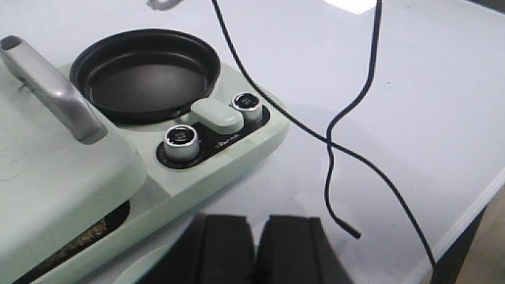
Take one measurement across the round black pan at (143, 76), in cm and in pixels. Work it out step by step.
True size ≈ 16.2 cm
Opposite edges: (70, 76), (217, 76)
Apparent size = 217 − 70 = 147 px
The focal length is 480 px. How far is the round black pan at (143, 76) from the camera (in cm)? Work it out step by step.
Depth = focal length × true size ÷ apparent size = 480 × 16.2 ÷ 147 = 52.9 cm
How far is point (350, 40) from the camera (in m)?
0.75
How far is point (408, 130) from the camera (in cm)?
58.9
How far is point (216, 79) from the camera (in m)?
0.54
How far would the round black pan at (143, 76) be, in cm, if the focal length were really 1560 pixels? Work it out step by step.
Depth = focal length × true size ÷ apparent size = 1560 × 16.2 ÷ 147 = 171.9 cm
